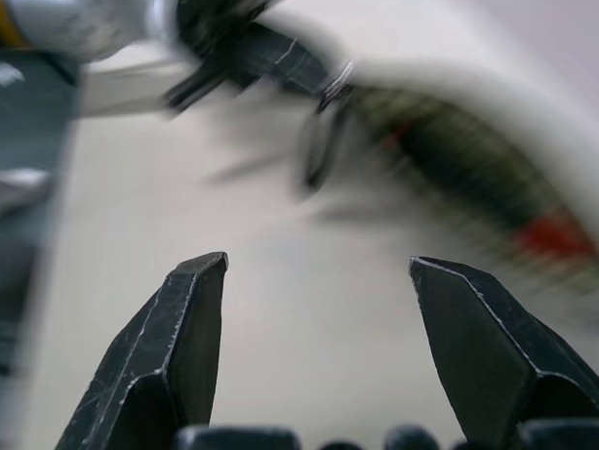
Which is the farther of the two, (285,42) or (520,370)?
(285,42)

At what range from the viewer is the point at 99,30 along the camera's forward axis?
258mm

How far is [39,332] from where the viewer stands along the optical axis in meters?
0.207

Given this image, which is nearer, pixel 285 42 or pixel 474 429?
pixel 474 429

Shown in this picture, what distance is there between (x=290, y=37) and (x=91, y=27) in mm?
146

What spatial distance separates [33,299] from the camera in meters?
0.219

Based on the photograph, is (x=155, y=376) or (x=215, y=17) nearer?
(x=155, y=376)

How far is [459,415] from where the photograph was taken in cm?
8.0

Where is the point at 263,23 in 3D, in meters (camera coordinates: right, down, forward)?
(-0.020, -0.115, 0.219)

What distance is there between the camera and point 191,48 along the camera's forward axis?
0.214 meters

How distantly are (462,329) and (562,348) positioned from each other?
18 millimetres

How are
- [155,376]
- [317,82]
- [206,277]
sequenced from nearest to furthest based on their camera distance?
[155,376] < [206,277] < [317,82]

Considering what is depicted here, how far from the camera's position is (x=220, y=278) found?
0.093 m

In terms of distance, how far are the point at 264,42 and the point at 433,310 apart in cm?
18.0

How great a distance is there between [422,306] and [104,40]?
280 mm

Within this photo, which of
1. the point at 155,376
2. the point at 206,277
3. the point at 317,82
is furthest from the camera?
the point at 317,82

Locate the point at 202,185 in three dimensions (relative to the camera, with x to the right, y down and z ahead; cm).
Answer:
(-6.6, -2.7, 26.3)

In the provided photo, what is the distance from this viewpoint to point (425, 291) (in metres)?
0.096

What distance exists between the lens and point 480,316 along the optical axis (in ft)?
0.233

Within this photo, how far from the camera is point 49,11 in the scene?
247mm

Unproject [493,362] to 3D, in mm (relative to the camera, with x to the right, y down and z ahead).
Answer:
(34, 24, 68)
